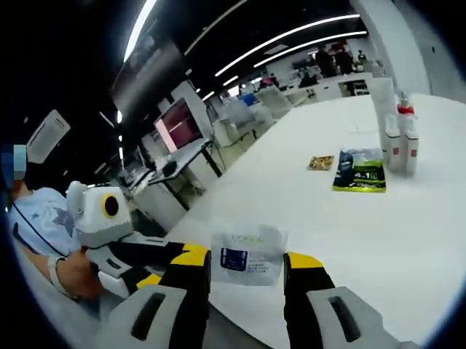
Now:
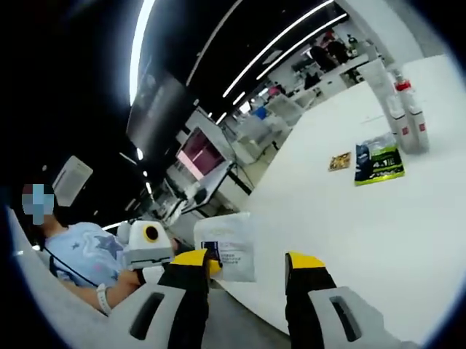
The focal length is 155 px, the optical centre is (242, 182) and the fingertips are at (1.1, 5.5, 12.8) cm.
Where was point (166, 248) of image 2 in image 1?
[125, 224]
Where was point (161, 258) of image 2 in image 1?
[120, 237]
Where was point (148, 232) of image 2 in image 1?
[108, 204]
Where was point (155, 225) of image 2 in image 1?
[116, 195]
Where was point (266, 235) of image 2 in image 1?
[229, 221]
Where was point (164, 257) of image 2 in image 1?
[123, 235]
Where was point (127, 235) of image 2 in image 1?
[79, 201]
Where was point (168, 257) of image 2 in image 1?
[128, 234]
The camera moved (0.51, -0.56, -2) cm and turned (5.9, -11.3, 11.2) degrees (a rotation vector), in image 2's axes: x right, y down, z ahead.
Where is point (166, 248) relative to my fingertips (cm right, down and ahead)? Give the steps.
Same point in image 1: (125, 224)
Lens distortion: too large to triangulate
Depth by eye ~ 19.9 cm
Right of the camera ~ -11.7 cm
Down from the camera ~ 10.1 cm
From the fingertips = (right, down, depth) - fingertips = (-11.7, 10.1, 19.9) - (1.1, 5.5, 12.8) = (-12.8, 4.6, 7.1) cm
Between the fingers? no
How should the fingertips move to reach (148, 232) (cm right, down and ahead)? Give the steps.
Same point in image 1: (108, 204)
Lens distortion: too large to triangulate
Depth by eye ~ 18.9 cm
Right of the camera ~ -13.9 cm
Down from the camera ~ 7.4 cm
From the fingertips = (right, down, depth) - fingertips = (-13.9, 7.4, 18.9) - (1.1, 5.5, 12.8) = (-15.0, 1.9, 6.1) cm
Between the fingers? no
